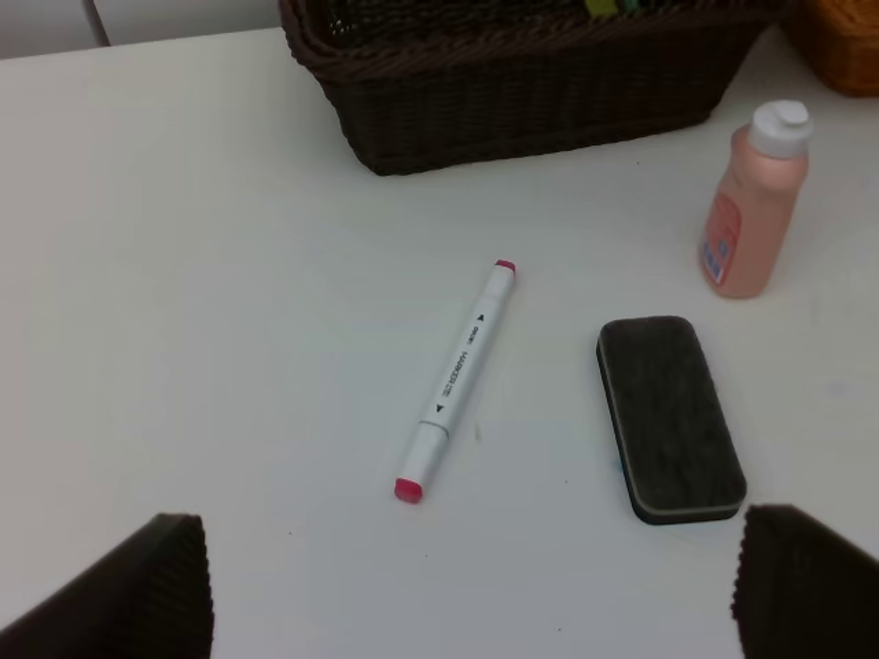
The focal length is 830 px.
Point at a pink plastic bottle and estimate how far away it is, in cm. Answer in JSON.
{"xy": [754, 206], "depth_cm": 42.9}
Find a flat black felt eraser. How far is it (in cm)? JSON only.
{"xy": [672, 419], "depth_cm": 42.2}
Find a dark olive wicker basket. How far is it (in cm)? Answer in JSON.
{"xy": [550, 96], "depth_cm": 51.4}
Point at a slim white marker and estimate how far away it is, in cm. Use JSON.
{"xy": [456, 378], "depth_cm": 45.0}
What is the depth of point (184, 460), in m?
0.435
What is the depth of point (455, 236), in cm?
52.4
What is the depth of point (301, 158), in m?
0.569
